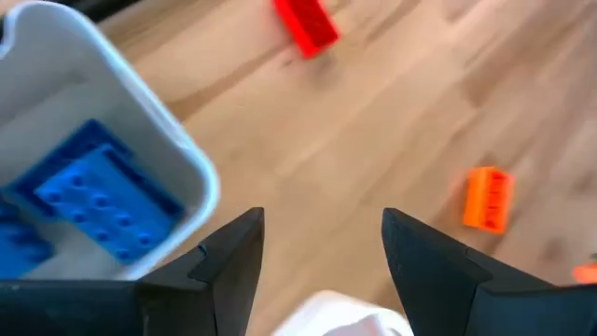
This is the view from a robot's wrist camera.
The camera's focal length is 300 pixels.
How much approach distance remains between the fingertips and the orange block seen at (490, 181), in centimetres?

20.0 centimetres

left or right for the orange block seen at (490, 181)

Right

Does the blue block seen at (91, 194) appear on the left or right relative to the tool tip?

Left

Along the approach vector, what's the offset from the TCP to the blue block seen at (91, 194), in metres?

0.060 metres

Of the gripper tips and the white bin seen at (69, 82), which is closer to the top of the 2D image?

The white bin seen at (69, 82)

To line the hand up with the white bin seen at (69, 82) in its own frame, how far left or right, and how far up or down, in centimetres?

Left by 17.5 centimetres, then up by 4.2 centimetres

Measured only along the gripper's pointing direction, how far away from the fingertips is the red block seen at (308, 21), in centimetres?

19.7 centimetres

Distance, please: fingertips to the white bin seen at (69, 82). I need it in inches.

8.6 inches

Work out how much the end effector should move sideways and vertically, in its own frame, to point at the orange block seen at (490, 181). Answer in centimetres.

Right by 19.1 centimetres, then down by 6.4 centimetres

